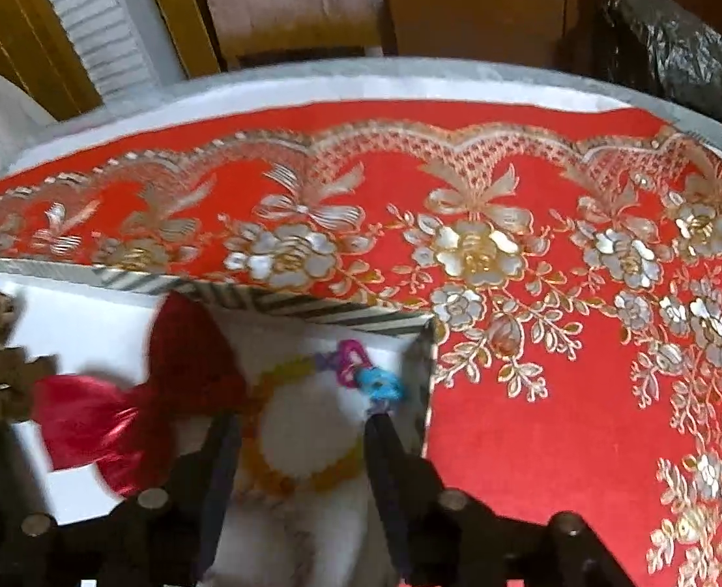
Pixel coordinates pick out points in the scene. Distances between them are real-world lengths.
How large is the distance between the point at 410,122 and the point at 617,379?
232mm

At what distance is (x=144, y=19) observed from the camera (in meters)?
0.717

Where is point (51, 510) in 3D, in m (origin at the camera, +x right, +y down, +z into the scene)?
(-0.160, 0.115, 0.141)

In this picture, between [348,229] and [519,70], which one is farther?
[519,70]

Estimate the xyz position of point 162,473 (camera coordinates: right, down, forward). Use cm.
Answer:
(-8.6, 8.0, 14.8)

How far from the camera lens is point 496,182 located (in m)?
0.254

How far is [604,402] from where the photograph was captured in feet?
0.557

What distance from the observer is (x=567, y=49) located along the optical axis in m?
0.600

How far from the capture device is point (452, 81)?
334mm

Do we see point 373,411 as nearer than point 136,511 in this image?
No

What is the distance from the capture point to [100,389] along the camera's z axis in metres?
0.150

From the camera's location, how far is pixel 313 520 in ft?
0.477

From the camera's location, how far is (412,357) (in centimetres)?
17.5

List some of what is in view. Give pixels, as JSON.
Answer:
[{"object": "black bag", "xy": [700, 64]}]

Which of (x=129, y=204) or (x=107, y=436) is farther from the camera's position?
(x=129, y=204)

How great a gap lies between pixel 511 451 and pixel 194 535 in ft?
0.467

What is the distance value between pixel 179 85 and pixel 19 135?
54.0 centimetres

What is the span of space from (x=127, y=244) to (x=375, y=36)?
67.0cm
